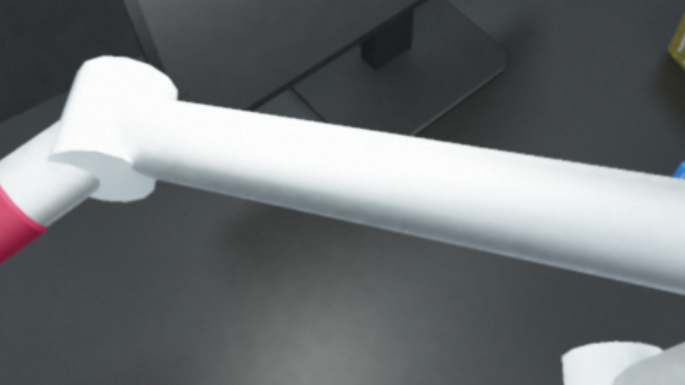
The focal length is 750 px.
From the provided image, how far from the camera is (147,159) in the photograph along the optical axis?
0.470 meters

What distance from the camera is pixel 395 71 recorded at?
2.732 ft

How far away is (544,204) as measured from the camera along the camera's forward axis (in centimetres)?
33.6

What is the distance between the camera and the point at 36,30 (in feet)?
6.654

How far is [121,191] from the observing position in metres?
0.516

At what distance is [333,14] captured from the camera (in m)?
0.691

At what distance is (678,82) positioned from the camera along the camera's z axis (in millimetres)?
821
